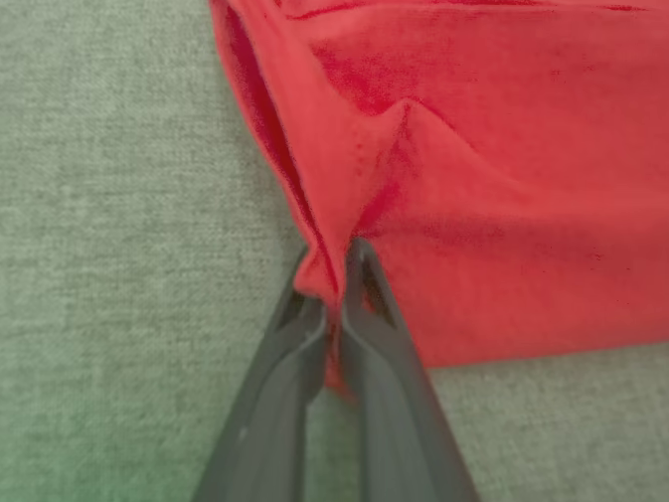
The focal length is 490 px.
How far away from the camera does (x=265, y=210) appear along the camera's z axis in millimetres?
98

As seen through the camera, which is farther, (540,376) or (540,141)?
(540,141)

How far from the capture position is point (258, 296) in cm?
9.1

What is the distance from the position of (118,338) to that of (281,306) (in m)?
0.030

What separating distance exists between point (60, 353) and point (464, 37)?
11.6 centimetres

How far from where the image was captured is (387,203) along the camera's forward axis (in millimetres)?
102

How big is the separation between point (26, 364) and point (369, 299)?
63 mm

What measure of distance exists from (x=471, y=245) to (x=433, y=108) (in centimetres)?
3.6

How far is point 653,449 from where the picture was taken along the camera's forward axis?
3.49 inches

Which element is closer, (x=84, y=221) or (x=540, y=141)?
(x=84, y=221)

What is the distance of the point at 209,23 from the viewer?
11.8 centimetres

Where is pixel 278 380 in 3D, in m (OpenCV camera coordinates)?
(-0.008, 0.019, 0.071)

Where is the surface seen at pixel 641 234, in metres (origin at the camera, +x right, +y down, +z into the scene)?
(0.068, -0.004, 0.104)

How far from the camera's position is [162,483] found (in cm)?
7.9

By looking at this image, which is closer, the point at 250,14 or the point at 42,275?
the point at 42,275

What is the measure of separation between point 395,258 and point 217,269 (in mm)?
36

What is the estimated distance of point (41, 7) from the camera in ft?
0.379

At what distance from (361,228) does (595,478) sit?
63mm

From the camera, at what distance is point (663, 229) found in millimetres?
105

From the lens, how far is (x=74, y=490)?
77 mm

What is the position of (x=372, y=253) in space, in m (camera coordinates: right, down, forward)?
(0.008, 0.001, 0.095)
